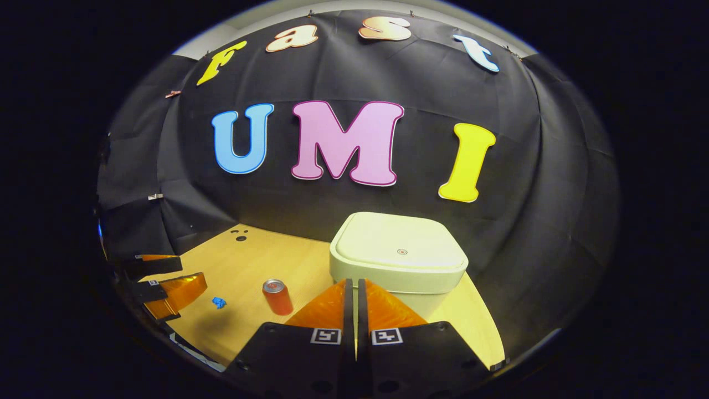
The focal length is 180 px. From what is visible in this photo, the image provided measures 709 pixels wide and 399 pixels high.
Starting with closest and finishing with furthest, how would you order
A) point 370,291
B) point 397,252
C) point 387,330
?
point 387,330 → point 370,291 → point 397,252

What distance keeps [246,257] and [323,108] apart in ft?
2.224

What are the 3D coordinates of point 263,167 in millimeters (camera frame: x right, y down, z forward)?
(-338, -162, 592)

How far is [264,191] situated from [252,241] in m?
0.288

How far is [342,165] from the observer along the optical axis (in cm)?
55.1

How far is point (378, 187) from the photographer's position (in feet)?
1.873

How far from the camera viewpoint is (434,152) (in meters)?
0.484

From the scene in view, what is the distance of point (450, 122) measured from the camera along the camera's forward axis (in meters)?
0.427

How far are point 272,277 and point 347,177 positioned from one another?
46.1 cm

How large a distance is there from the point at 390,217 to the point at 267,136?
1.692ft

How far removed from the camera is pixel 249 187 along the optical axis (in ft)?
2.122

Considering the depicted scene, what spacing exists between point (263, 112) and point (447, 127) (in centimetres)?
61.3

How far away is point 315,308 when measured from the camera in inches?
3.80

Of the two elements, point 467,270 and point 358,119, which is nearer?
point 358,119

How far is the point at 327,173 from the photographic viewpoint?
0.575 metres

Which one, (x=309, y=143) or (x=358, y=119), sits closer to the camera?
(x=358, y=119)

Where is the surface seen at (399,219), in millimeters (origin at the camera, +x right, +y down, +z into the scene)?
(95, 32, 364)

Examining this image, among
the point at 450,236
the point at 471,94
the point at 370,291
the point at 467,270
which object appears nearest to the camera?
the point at 370,291

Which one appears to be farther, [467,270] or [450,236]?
[467,270]

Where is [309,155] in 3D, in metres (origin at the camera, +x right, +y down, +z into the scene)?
(-0.147, -0.185, 0.550)

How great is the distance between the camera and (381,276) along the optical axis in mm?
198

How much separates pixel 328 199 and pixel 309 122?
306 mm

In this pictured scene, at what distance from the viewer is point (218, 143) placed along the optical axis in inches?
20.05
